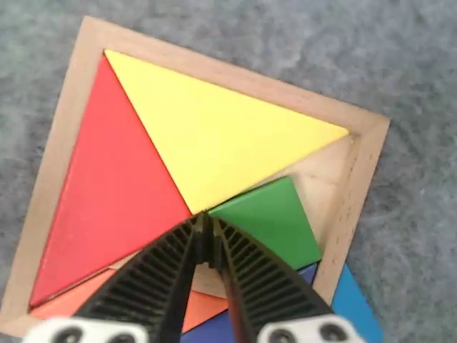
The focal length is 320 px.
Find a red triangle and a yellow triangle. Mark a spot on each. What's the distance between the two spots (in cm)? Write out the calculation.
Red triangle: at (107, 185), depth ≈ 12.4 cm
Yellow triangle: at (214, 128), depth ≈ 12.5 cm
Offset across the image ≈ 4.6 cm
Depth offset = 12.5 - 12.4 = 0.1 cm
Total distance = √(offset across the image² + depth offset²) = √(4.6² + 0.1²) = 4.6 cm
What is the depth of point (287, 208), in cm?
12.7
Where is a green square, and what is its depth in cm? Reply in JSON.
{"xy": [271, 217], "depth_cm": 12.7}
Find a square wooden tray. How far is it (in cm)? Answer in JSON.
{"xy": [363, 179], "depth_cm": 13.2}
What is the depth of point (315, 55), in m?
0.13
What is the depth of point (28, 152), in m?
0.12
